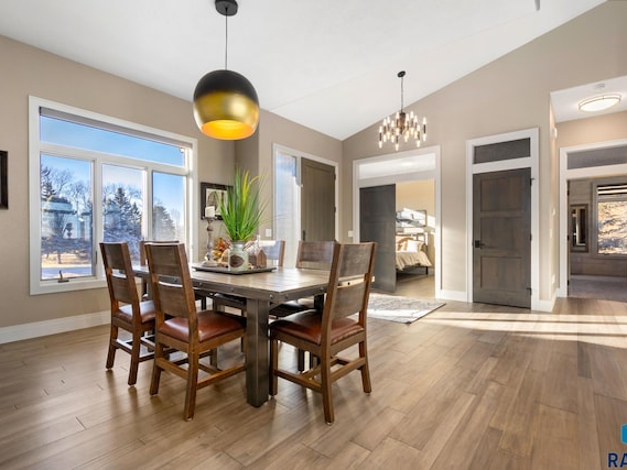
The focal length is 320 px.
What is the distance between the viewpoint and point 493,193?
4.95 meters

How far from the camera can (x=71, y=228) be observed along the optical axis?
3.51m

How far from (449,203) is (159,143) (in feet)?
14.6

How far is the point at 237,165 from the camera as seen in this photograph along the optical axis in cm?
506

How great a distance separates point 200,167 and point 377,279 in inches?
147

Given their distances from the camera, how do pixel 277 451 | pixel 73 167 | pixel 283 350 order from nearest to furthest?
pixel 277 451
pixel 283 350
pixel 73 167

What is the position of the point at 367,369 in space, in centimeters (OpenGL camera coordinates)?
(35, -88, -212)

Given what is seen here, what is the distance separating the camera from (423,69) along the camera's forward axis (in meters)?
4.79

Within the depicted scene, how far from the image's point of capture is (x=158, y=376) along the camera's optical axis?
6.72 ft

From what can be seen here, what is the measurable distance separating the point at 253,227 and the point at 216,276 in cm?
46

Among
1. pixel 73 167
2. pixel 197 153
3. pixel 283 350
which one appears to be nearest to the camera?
pixel 283 350

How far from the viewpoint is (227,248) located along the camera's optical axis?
2.69 metres

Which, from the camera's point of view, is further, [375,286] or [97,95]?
[375,286]

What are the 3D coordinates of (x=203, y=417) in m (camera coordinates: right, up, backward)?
(-0.63, -1.04, -1.82)

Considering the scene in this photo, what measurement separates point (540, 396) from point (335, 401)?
133cm

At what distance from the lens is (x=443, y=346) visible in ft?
10.2

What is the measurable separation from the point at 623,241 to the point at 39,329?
11176 millimetres

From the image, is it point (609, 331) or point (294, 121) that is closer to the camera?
point (609, 331)

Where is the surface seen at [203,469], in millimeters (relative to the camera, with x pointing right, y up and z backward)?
(-490, -1039, -1417)

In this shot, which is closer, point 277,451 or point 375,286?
point 277,451

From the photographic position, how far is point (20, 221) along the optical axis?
3.09 m

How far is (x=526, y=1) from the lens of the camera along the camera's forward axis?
11.8 ft

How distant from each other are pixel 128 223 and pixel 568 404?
4.48 metres
